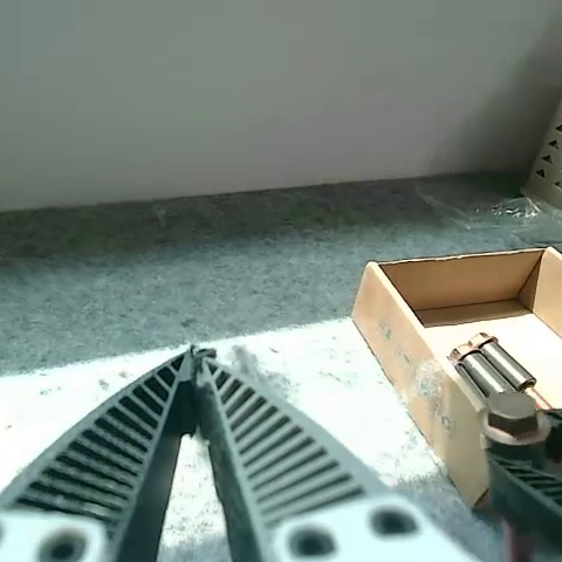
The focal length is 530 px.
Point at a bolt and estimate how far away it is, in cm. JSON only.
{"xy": [512, 410], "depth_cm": 16.5}
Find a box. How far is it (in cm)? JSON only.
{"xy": [504, 281], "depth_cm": 39.8}
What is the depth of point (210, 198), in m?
0.513
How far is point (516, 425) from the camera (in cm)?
16.3
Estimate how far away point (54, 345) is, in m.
0.340
